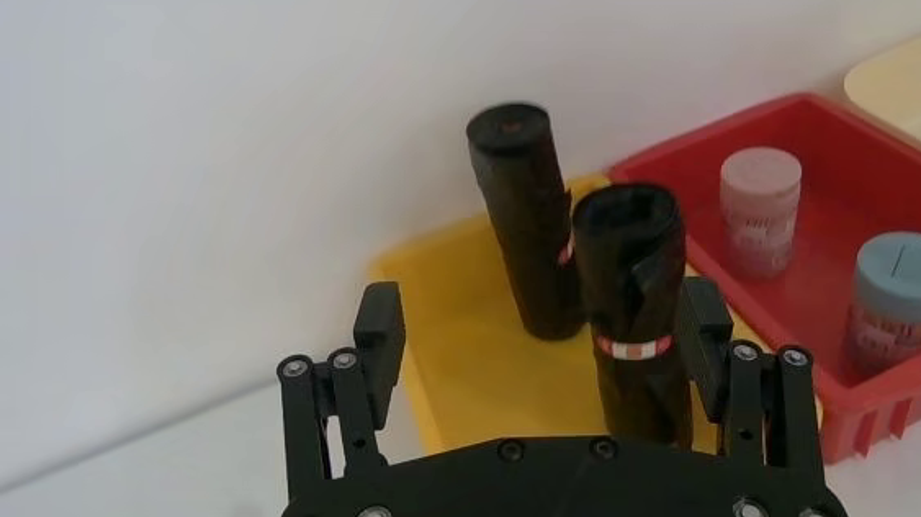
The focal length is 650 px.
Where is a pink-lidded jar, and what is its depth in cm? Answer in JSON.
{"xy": [758, 177], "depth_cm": 41.4}
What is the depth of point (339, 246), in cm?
40.9
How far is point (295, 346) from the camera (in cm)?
43.1
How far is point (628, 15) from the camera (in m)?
0.412
